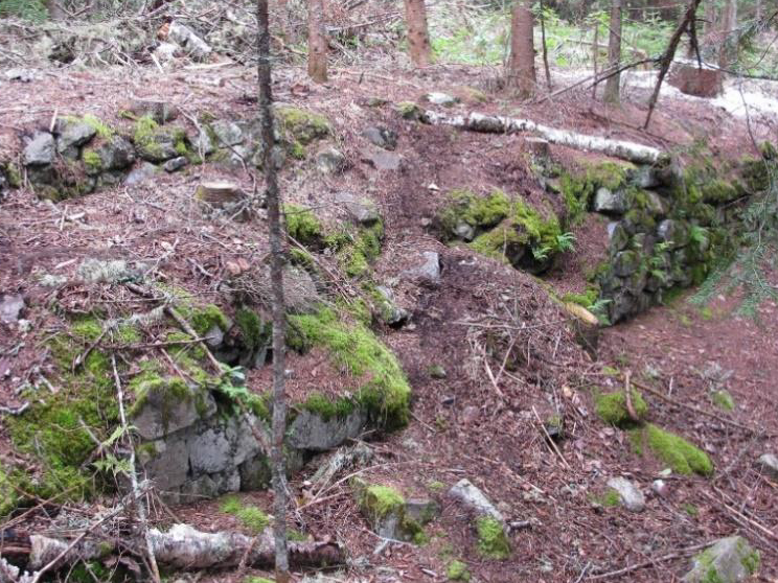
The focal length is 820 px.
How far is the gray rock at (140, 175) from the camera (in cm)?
704.3
